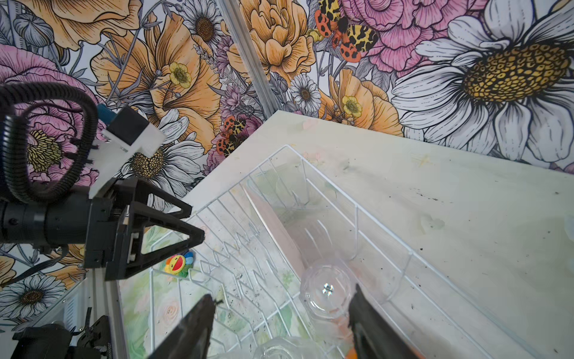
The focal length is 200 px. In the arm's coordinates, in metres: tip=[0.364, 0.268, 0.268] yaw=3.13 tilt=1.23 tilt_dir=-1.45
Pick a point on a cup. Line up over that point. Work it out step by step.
Cup: pixel (326, 290)
Going straight down, the gripper lands at: (348, 357)
Error right in the picture ≈ 0.000 m
Error up in the picture ≈ 0.048 m
Picture right, in the arm's axes = (cos(yaw), sin(yaw)) = (cos(3.13), sin(3.13)) = (-1.000, 0.012)
Picture up, in the arm's axes = (-sin(yaw), cos(yaw)) = (-0.012, -1.000)
Move = error right × picture right + error up × picture up = 0.000 × (-1.000, 0.012) + 0.048 × (-0.012, -1.000) = (-0.001, -0.048) m
New position = tip + move = (0.364, 0.268) + (-0.001, -0.048) = (0.363, 0.220) m
Length of the move = √((-0.001)² + (-0.048)²) = 0.048 m
Lined up already (within 0.02 m)? 0.048 ≥ 0.02, so no
